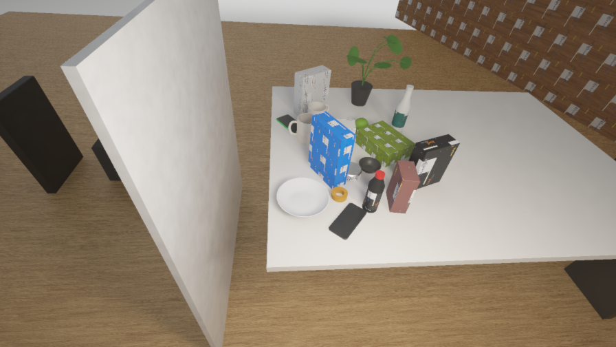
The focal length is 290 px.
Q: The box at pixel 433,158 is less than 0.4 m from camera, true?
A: No
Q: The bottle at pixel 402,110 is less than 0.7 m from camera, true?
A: No
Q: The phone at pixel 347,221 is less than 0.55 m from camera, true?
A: No
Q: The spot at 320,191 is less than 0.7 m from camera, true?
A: No
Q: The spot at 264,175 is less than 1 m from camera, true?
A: No
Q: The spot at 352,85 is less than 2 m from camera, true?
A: Yes
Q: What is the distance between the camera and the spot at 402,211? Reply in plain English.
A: It's 1.006 m away.
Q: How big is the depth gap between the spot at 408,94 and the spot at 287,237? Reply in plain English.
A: The spot at 408,94 sits 0.323 m further back.
